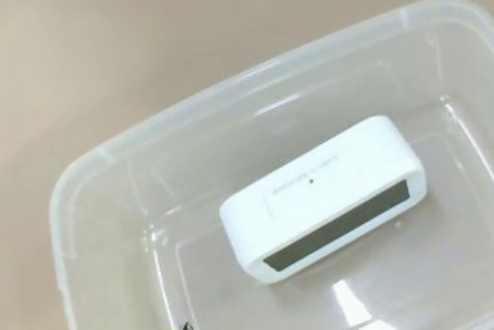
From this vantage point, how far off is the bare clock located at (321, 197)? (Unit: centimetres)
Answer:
35.1 cm
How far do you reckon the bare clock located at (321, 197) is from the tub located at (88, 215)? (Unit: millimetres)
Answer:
173 mm
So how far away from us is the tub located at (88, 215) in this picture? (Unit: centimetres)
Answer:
38.2 cm
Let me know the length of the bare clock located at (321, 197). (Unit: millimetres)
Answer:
133 mm
